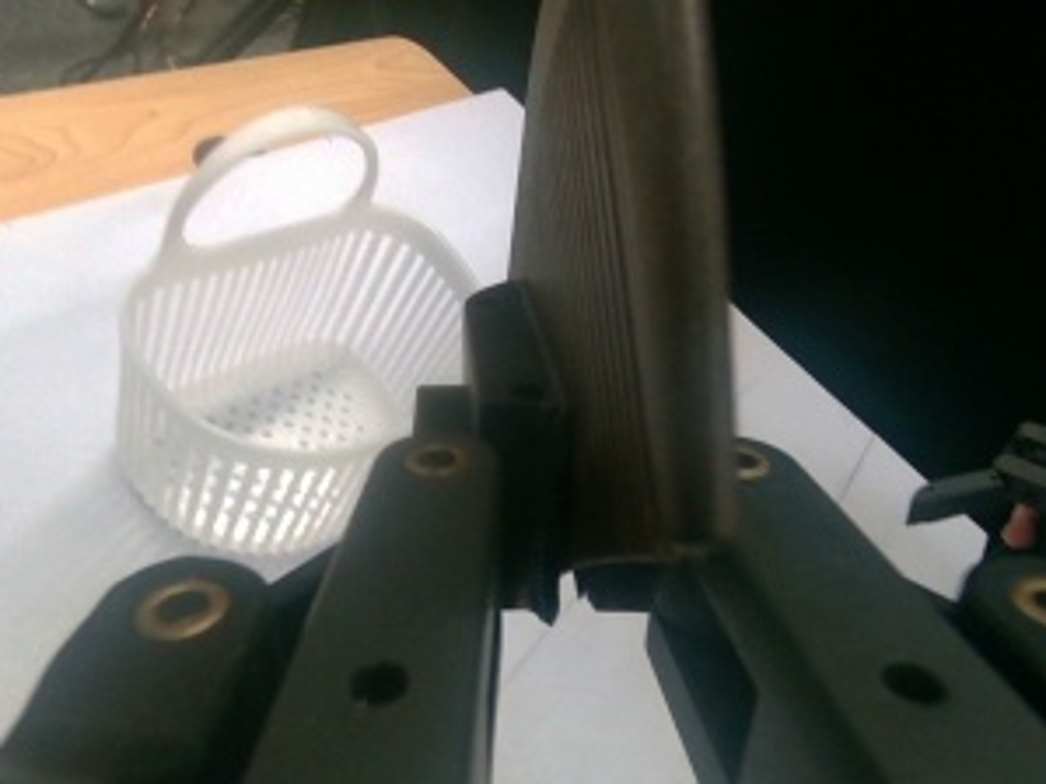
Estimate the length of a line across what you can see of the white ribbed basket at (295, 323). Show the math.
Real size ≈ 14.4 cm
Edges: (152, 504), (379, 206)
Size in pixels = sqrt((379 - 152)^2 + (504 - 206)^2) = 375 px
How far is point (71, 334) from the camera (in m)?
0.322
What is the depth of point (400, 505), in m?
0.075
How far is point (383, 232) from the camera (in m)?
0.318
